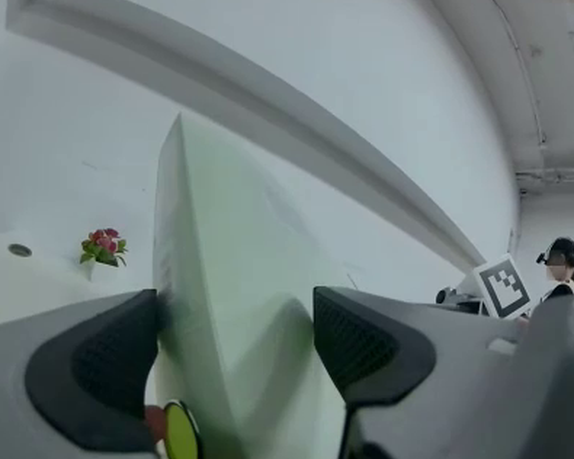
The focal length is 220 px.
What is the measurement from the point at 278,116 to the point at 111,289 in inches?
32.31

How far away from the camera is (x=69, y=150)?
0.41 meters

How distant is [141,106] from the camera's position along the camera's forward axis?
1.641 feet

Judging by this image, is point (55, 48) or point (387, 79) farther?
point (387, 79)

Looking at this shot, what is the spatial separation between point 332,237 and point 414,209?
0.68 m

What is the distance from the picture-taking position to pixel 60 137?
1.272 ft

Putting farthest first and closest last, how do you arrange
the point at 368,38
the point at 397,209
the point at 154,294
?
the point at 397,209, the point at 368,38, the point at 154,294

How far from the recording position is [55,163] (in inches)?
15.61

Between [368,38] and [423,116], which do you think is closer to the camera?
[368,38]

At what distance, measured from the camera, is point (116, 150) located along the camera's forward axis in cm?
48.8

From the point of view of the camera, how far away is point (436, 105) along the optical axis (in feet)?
3.48

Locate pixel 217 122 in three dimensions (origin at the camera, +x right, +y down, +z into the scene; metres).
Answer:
(-0.222, -0.348, 0.632)

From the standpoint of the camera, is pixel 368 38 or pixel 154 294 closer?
pixel 154 294

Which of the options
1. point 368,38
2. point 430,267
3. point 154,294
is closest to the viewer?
point 154,294

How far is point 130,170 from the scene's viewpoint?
1.704 ft

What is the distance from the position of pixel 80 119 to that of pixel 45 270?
466 mm

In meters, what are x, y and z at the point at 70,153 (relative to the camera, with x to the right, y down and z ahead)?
(-0.618, -0.196, 0.415)

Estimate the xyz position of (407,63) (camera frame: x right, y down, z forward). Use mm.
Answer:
(663, -803, 886)

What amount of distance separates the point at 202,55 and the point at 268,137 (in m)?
0.36

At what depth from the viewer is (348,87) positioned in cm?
68.3

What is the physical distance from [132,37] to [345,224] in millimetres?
1101

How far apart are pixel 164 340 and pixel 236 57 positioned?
26.71 inches

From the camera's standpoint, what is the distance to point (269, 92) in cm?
63.5
